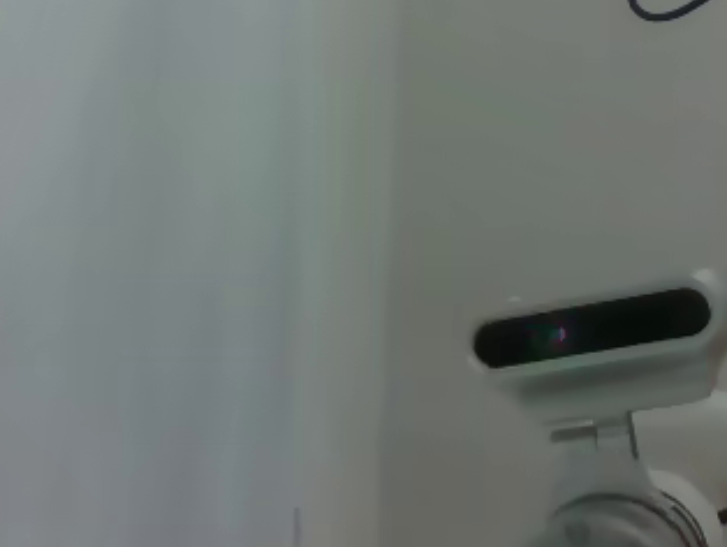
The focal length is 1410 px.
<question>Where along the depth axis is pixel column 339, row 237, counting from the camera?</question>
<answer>About 1.57 metres</answer>
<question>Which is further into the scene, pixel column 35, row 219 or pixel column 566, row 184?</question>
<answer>Pixel column 566, row 184</answer>
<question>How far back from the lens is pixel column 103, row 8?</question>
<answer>About 0.95 metres</answer>
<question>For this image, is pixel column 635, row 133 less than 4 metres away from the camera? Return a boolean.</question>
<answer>True</answer>
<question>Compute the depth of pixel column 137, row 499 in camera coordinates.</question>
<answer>About 1.04 metres</answer>
